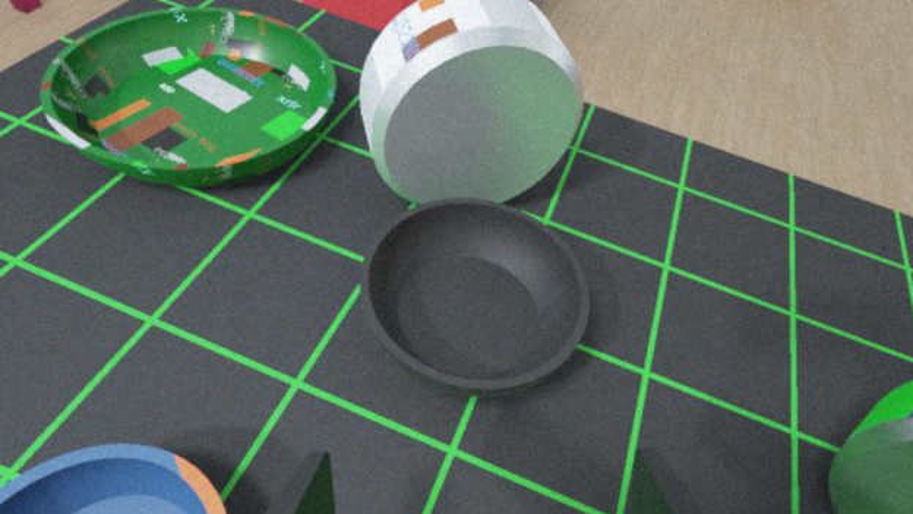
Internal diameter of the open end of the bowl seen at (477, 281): 7.5 cm
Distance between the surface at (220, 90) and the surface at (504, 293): 17.9 cm
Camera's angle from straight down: 39 deg
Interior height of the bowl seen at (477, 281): 2.0 cm
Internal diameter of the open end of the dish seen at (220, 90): 11.3 cm
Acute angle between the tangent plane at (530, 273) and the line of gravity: 47 deg
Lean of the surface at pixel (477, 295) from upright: 90 deg
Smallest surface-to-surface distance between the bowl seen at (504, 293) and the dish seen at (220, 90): 6.4 cm
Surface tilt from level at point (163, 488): 59 deg
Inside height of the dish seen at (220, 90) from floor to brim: 1.8 cm
